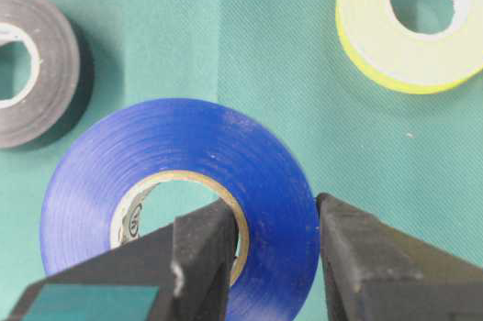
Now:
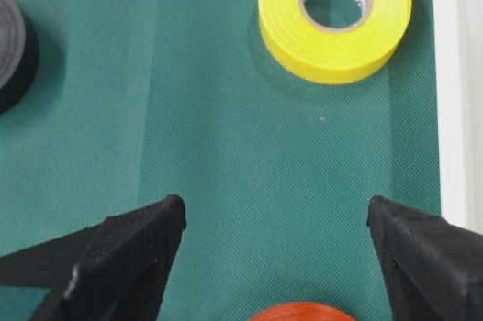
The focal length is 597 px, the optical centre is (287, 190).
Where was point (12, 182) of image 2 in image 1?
hidden
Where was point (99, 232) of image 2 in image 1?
on the gripper
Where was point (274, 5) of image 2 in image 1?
[356, 7]
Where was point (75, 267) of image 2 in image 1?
on the gripper
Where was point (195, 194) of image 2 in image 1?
hidden
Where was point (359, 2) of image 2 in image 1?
out of view
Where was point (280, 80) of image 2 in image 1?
[361, 90]
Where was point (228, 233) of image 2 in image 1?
hidden
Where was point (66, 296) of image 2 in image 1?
on the gripper
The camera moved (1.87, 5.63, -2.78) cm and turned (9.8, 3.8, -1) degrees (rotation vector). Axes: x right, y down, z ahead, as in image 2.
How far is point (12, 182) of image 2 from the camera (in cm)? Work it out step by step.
In image 1: hidden, so can't triangulate
Estimated depth ≈ 27.8 cm
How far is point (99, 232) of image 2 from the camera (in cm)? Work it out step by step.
In image 1: it moves with the camera, so can't triangulate
Estimated depth ≈ 11.8 cm
